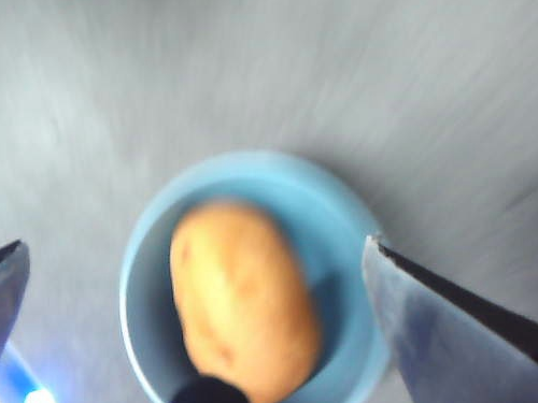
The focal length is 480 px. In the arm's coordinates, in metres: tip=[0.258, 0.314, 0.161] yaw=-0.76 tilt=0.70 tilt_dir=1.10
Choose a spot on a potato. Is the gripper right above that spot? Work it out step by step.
Potato: pixel (243, 305)
Going straight down, the gripper lands at: (247, 272)
Gap right in the image ≈ -0.002 m
Gap up in the image ≈ -0.014 m
Image right, in the arm's axes = (cos(yaw), sin(yaw)) = (cos(-0.76), sin(-0.76)) = (0.725, -0.689)
Image up, in the arm's axes = (-sin(yaw), cos(yaw)) = (0.689, 0.725)
Move = gap right · image right + gap up · image up = -0.002 · (0.725, -0.689) + (-0.014) · (0.689, 0.725) = (-0.011, -0.009) m
Target = tip + move = (0.258, 0.314) + (-0.011, -0.009) = (0.247, 0.305) m
Length of the move = √((-0.011)² + (-0.009)²) = 0.014 m
Lined up (within 0.02 m)? 0.014 < 0.02, so yes
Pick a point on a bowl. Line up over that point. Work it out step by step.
Bowl: pixel (149, 257)
Going straight down, the gripper lands at: (247, 272)
Gap right in the image ≈ -0.050 m
Gap up in the image ≈ 0.008 m
Image right, in the arm's axes = (cos(yaw), sin(yaw)) = (cos(-0.76), sin(-0.76)) = (0.725, -0.689)
Image up, in the arm's axes = (-sin(yaw), cos(yaw)) = (0.689, 0.725)
Move = gap right · image right + gap up · image up = -0.050 · (0.725, -0.689) + 0.008 · (0.689, 0.725) = (-0.031, 0.040) m
Target = tip + move = (0.258, 0.314) + (-0.031, 0.040) = (0.227, 0.354) m
Length of the move = √((-0.031)² + 0.040²) = 0.051 m
Lined up before the move (within 0.02 m)? 0.051 ≥ 0.02, so no
